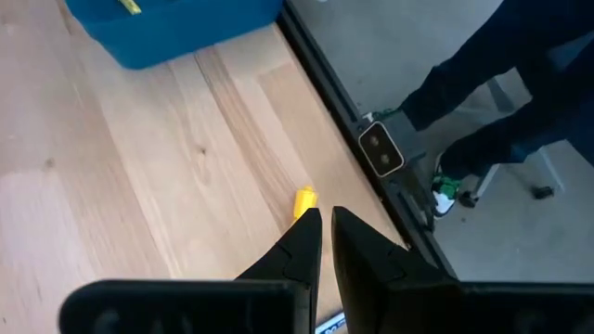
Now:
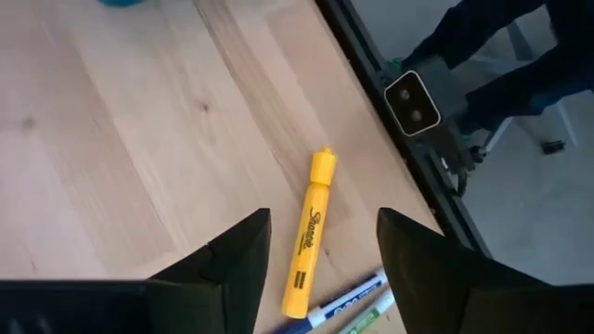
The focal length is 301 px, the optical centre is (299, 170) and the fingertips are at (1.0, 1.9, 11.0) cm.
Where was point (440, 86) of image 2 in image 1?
[401, 135]
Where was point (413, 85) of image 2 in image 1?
[380, 134]
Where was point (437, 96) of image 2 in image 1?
[399, 143]
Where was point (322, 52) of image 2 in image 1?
[306, 106]
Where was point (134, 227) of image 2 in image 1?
[134, 258]
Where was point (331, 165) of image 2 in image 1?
[312, 201]
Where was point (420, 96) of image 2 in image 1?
[387, 142]
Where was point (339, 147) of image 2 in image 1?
[319, 186]
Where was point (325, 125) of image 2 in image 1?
[307, 168]
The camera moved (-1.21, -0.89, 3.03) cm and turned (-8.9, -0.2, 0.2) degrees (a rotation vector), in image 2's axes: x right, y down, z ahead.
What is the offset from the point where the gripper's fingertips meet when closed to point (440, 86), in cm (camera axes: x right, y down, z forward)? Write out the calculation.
Same point in image 1: (401, 135)
Lens distortion: small
Corrected for the turn = (401, 135) rotated by (8.9, 0.2, -0.2) degrees = (405, 86)
Shift in x = 405 − 440 = -35 px
Pixels from centre = 405 − 299 = 106 px
Depth = (focal length × move right − pixels from centre × move ahead) ÷ shift = (301 × (-1.21) − 106 × 3.03) ÷ (-35) = (-364.21 − 321.18) ÷ (-35) = -685.39 ÷ (-35) = 19.6 cm
Right of the camera = (x − centre x) × depth ÷ focal length = (440 − 299) × 19.6 ÷ 301 = 9.2 cm
Down from the camera = (y − centre y) × depth ÷ focal length = (86 − 170) × 19.6 ÷ 301 = -5.5 cm
From the fingertips = (right, down, depth) − fingertips = (9.2, -5.5, 19.6) − (1.0, 1.9, 11.0) = (8.2, -7.4, 8.6) cm
Would the fingertips close on that exact spot? no
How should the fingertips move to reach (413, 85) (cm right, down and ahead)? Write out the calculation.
Same point in image 1: (380, 134)
Lens distortion: small
Corrected for the turn = (380, 134) rotated by (8.9, 0.2, -0.2) degrees = (383, 85)
Shift in x = 383 − 413 = -30 px
Pixels from centre = 383 − 299 = 84 px
Depth = (focal length × move right − pixels from centre × move ahead) ÷ shift = (301 × (-1.21) − 84 × 3.03) ÷ (-30) = (-364.21 − 254.52) ÷ (-30) = -618.73 ÷ (-30) = 20.6 cm
Right of the camera = (x − centre x) × depth ÷ focal length = (413 − 299) × 20.6 ÷ 301 = 7.8 cm
Down from the camera = (y − centre y) × depth ÷ focal length = (85 − 170) × 20.6 ÷ 301 = -5.8 cm
From the fingertips = (right, down, depth) − fingertips = (7.8, -5.8, 20.6) − (1.0, 1.9, 11.0) = (6.8, -7.7, 9.6) cm
Would the fingertips close on that exact spot? no
